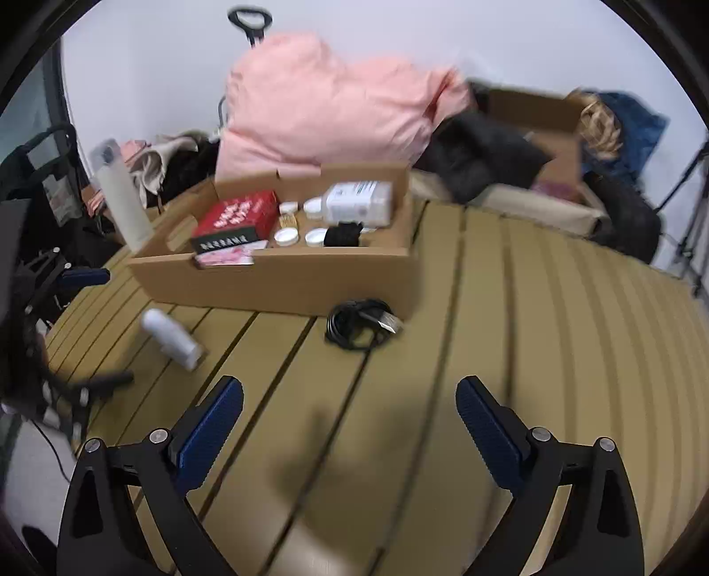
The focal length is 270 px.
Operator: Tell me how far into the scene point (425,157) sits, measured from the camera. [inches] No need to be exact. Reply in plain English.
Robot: The camera is separated from point (425,157) by 16 in.
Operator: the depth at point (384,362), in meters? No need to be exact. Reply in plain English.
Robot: From the lens, point (384,362) is about 0.20 m away.
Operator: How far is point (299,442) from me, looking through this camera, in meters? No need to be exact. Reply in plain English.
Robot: The range from the camera to point (299,442) is 0.16 m.
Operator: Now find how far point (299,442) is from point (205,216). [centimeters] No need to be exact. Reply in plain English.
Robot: Going straight from point (205,216) to point (299,442) covers 36 cm.
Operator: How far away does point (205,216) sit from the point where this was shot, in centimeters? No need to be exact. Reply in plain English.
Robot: In camera coordinates, point (205,216) has a depth of 37 cm.
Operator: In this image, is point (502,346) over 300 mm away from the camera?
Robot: no
